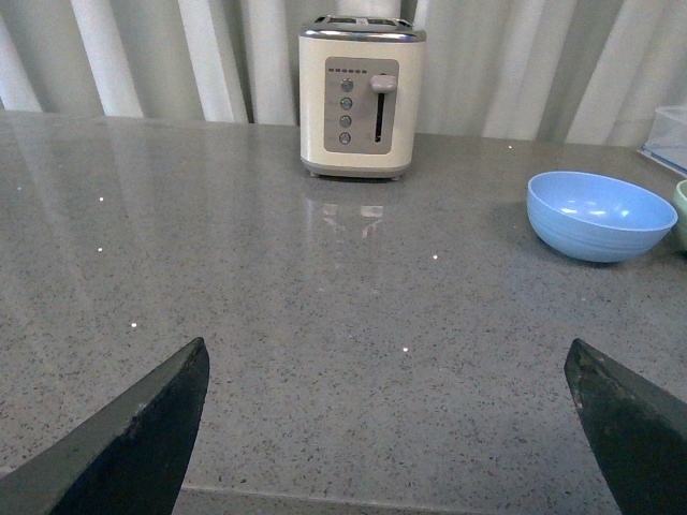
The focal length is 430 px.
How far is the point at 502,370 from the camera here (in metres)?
0.29

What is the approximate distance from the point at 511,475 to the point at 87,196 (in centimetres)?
52.4

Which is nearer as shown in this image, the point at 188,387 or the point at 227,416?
the point at 188,387

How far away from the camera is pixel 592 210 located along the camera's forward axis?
46.8cm

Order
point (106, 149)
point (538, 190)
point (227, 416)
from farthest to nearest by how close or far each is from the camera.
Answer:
point (106, 149), point (538, 190), point (227, 416)

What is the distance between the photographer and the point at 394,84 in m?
0.48

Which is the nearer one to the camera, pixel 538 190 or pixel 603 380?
pixel 603 380

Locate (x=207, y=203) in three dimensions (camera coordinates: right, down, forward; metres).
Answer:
(-0.160, -0.072, 0.507)

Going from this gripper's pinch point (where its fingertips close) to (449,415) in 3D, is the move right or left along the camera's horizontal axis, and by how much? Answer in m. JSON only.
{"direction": "right", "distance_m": 0.056}

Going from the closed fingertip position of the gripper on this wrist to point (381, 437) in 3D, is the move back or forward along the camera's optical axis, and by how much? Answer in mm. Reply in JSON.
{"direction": "forward", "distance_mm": 146}

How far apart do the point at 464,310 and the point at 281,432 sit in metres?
0.18

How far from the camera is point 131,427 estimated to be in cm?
7.0

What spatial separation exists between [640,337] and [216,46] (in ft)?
2.38

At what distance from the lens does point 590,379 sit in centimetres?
9.1

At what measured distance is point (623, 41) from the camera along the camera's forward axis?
672 millimetres

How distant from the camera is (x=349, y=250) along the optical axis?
42.3cm

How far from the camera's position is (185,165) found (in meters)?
0.61

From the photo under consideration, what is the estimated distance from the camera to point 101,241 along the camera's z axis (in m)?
0.42

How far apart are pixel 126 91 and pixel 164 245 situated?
0.52 m

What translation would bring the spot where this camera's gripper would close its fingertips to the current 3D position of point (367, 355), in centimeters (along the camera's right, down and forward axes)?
(0.9, 4.3, 20.1)

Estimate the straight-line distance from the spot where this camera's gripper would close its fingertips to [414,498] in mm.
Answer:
156

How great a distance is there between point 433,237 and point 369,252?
0.08 meters

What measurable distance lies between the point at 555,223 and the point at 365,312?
7.86 inches

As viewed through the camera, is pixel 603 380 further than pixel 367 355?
No

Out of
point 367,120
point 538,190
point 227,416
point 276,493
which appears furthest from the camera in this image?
point 367,120

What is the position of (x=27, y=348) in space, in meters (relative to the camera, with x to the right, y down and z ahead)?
(-0.221, 0.059, 0.297)

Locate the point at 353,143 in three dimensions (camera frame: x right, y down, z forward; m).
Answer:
(0.013, -0.149, 0.529)
